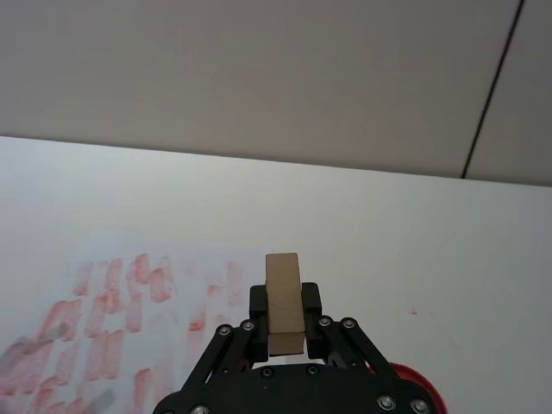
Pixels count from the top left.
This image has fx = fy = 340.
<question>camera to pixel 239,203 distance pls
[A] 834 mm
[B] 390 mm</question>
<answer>B</answer>
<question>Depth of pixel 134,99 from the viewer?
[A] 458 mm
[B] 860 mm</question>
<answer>A</answer>
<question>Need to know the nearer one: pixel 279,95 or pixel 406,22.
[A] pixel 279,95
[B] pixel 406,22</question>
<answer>B</answer>
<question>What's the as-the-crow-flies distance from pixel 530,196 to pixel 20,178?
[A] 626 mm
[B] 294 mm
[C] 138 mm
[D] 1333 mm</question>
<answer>A</answer>
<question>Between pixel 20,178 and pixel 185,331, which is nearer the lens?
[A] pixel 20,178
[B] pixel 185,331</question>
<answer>B</answer>
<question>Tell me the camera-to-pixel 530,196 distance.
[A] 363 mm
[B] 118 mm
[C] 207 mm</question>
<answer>A</answer>
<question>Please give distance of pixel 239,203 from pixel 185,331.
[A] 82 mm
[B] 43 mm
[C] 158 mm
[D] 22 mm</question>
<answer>C</answer>
